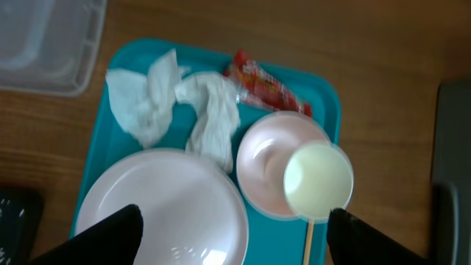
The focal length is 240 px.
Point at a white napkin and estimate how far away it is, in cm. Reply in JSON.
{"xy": [207, 90], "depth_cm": 25.6}
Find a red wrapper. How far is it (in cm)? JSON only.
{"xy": [266, 94], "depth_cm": 30.0}
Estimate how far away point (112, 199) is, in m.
0.273
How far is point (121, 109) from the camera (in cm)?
28.3
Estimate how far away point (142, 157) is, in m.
0.278
